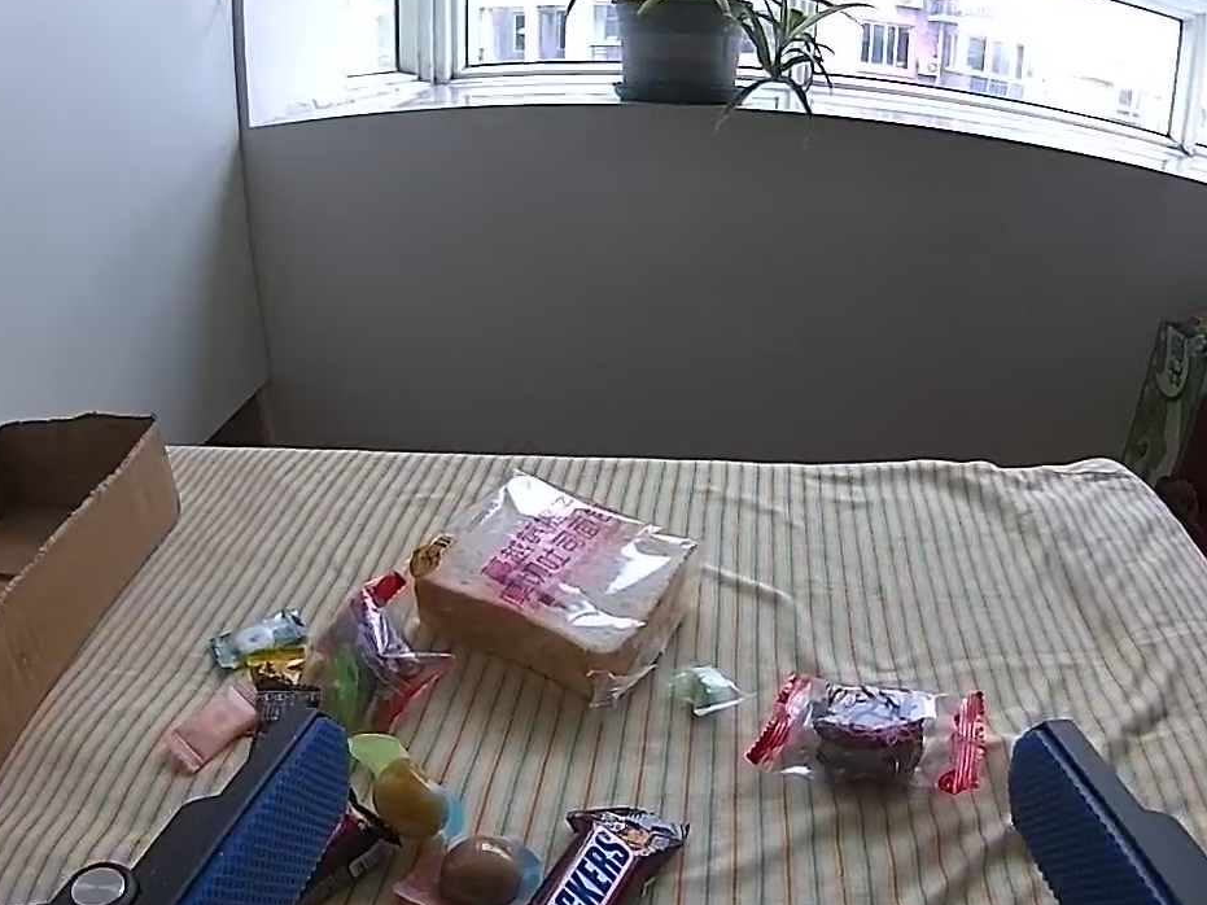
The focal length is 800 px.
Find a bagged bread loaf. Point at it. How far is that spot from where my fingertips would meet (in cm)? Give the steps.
Where the fingertips would meet: pixel (678, 712), depth ≈ 12.9 cm
Bagged bread loaf: pixel (572, 589), depth ≈ 32.7 cm
Ahead = object depth - fingertip depth = 32.7 - 12.9 = 19.8 cm
Right of the fingertips ≈ -4.2 cm
Down from the fingertips ≈ 0.4 cm
Straight-line distance = √(ahead² + right² + down²) = √(19.8² + (-4.2)² + 0.4²) = 20.2 cm
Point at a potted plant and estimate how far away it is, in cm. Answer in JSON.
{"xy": [679, 33], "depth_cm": 70.6}
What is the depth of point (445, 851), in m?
0.248
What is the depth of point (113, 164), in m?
0.538
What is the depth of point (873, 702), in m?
0.283
